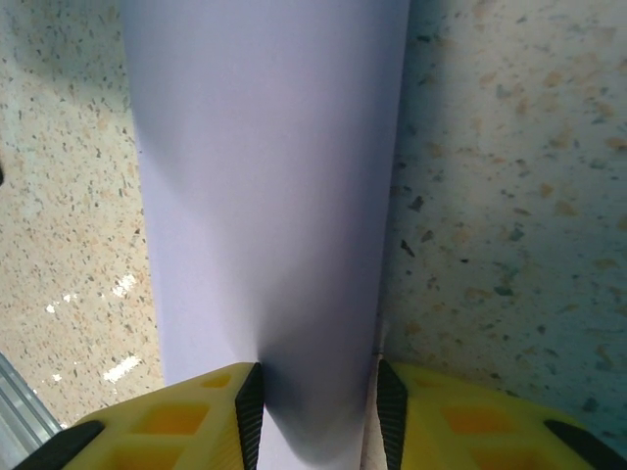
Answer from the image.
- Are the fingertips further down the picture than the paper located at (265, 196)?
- Yes.
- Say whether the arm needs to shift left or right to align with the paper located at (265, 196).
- Left.
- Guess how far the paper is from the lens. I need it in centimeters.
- 8.8 centimetres.
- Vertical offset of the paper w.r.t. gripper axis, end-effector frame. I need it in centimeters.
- 4.2 centimetres up.
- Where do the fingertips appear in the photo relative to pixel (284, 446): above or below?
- Above.
